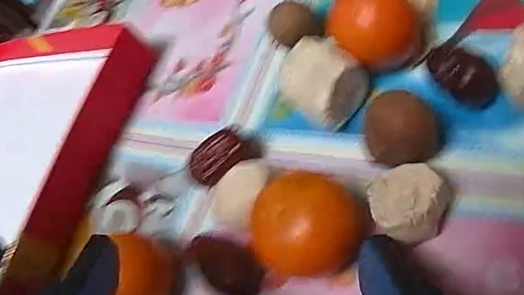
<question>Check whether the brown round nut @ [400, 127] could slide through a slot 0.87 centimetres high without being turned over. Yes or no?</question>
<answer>No.</answer>
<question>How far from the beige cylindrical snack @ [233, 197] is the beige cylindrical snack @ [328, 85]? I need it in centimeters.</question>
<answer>4.9</answer>
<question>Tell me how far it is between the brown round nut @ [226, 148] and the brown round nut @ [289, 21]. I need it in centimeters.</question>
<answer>5.9</answer>
